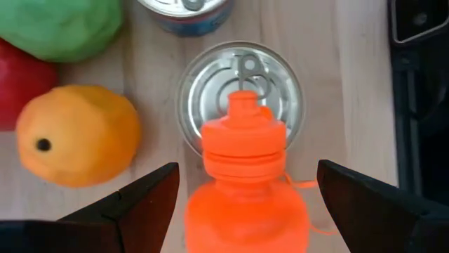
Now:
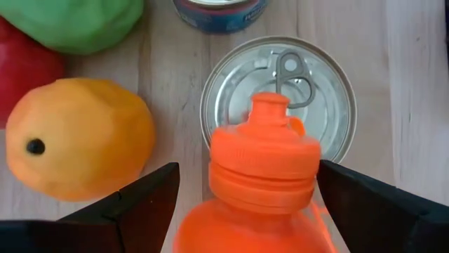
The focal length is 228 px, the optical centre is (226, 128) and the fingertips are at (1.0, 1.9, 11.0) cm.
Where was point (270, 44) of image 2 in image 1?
[233, 47]
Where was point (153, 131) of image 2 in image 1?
[139, 126]
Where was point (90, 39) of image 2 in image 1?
[77, 49]
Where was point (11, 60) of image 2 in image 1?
[11, 73]
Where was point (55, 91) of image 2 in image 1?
[54, 99]
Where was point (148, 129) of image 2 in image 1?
[134, 125]
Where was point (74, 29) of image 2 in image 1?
[64, 43]
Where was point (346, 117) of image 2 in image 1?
[297, 105]
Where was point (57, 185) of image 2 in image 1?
[63, 176]
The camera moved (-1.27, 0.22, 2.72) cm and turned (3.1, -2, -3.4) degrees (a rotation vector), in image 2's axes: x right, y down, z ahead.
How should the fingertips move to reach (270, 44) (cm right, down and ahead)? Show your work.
Same point in image 1: (233, 47)
Lens distortion: small
Without the rotation = (233, 47) rotated by (-3.1, 2, 3.4) degrees = (245, 61)
Disparity in x = 245 - 270 = -25 px
Pixels from centre = 245 - 226 = 19 px
Depth = (focal length * move right - pixels from centre * move ahead) / disparity = (228 * (-1.27) - 19 * 2.72) / (-25) = (-289.56 - 51.68) / (-25) = -341.24 / (-25) = 13.6 cm
Right of the camera = (x - centre x) * depth / focal length = (270 - 226) * 13.6 / 228 = 2.6 cm
Down from the camera = (y - centre y) * depth / focal length = (44 - 128) * 13.6 / 228 = -5.0 cm
From the fingertips = (right, down, depth) - fingertips = (2.6, -5.0, 13.6) - (1.0, 1.9, 11.0) = (1.6, -6.9, 2.6) cm
Would the fingertips close on that exact spot? no
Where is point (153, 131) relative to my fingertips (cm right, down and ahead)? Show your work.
Same point in image 1: (139, 126)
Lens distortion: small
Without the rotation = (139, 126) rotated by (-3.1, 2, 3.4) degrees = (148, 133)
Disparity in x = 148 - 153 = -5 px, too small to triangulate
Depth by eye ~ 14.0 cm
Right of the camera = (x - centre x) * depth / focal length = (153 - 226) * 14.0 / 228 = -4.5 cm
Down from the camera = (y - centre y) * depth / focal length = (131 - 128) * 14.0 / 228 = 0.2 cm
From the fingertips = (right, down, depth) - fingertips = (-4.5, 0.2, 14.0) - (1.0, 1.9, 11.0) = (-5.5, -1.7, 3.0) cm
Would the fingertips close on that exact spot? no
